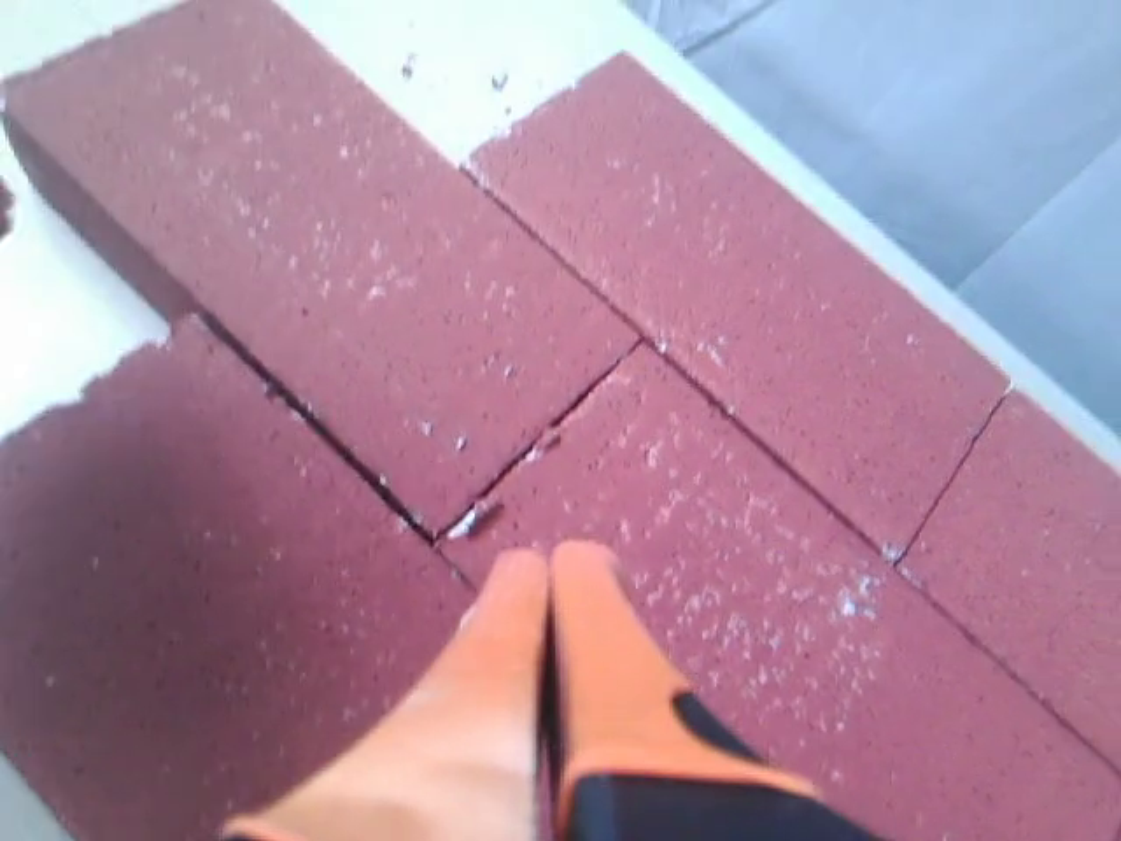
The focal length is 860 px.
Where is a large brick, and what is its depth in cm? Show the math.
Location: (862, 389)
Opposite edges: (546, 105), (952, 471)
Span in the image = sqrt((952 - 546)^2 + (471 - 105)^2) = 547 px
True span ≈ 23.3 cm
Distance from the camera = focal length * true span / span in the image = 860 * 23.3 / 547 = 36.6 cm
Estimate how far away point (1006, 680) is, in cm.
31.6
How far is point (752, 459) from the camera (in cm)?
33.3
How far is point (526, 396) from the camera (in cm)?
32.0
